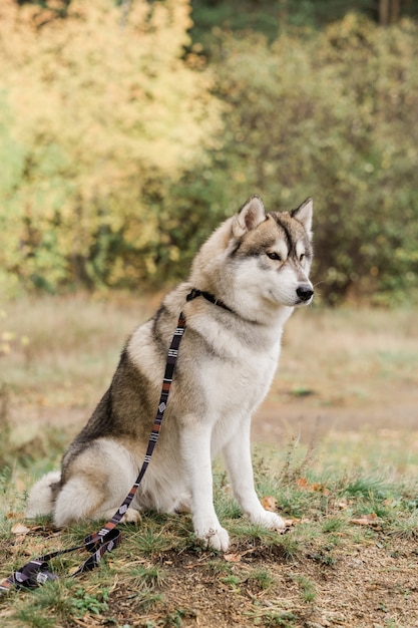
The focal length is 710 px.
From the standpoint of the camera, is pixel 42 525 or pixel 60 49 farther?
pixel 60 49

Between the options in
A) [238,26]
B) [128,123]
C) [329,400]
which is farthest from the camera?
[238,26]

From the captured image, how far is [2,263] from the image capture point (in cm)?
1498

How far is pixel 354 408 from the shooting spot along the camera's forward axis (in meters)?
10.3

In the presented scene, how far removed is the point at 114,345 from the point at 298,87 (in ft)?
27.5

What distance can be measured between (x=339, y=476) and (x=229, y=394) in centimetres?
173

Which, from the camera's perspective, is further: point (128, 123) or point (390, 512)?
point (128, 123)

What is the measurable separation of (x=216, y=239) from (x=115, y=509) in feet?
5.31

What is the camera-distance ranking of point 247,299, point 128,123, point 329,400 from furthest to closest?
point 128,123 → point 329,400 → point 247,299

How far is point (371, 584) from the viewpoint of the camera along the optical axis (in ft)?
11.8

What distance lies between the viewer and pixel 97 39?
1681 cm

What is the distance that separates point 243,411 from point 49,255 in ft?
42.0

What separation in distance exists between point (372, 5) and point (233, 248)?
24637 millimetres

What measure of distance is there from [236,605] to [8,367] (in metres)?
9.29

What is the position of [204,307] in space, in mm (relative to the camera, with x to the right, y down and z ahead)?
(-22, -36, 3881)

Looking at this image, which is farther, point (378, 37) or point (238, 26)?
point (238, 26)

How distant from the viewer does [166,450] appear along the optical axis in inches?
155

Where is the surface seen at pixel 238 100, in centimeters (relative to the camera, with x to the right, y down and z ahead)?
(76, -558, 1862)

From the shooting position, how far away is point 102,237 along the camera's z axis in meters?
19.7

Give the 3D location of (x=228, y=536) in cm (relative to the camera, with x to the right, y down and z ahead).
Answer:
(10, 116, 372)

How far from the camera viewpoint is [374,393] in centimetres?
1109

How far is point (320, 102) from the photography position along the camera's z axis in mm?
17469

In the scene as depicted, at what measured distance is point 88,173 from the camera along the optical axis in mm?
17703
